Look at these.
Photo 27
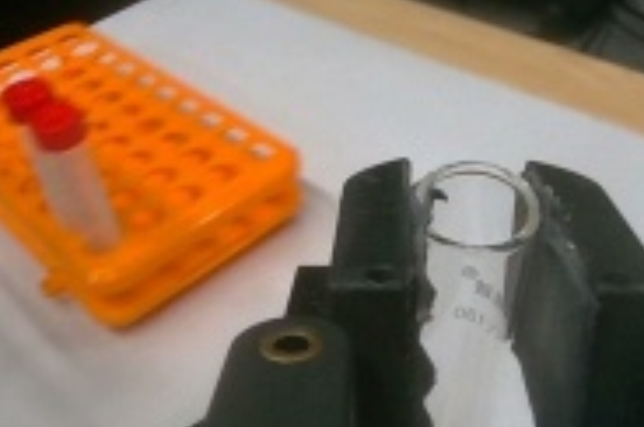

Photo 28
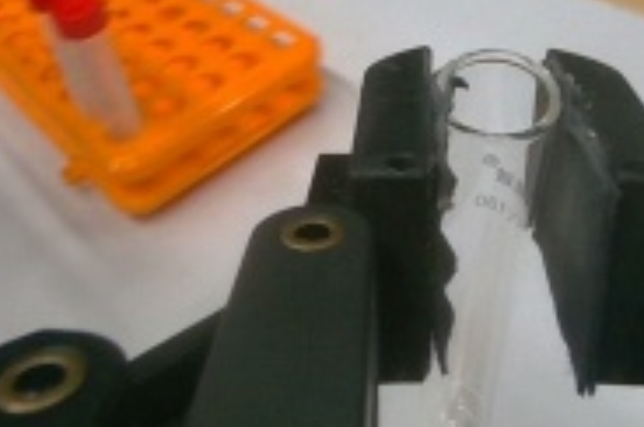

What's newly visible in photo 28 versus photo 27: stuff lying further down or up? down
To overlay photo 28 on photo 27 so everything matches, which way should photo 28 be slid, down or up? down
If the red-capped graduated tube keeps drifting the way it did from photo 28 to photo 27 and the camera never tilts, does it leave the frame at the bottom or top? bottom
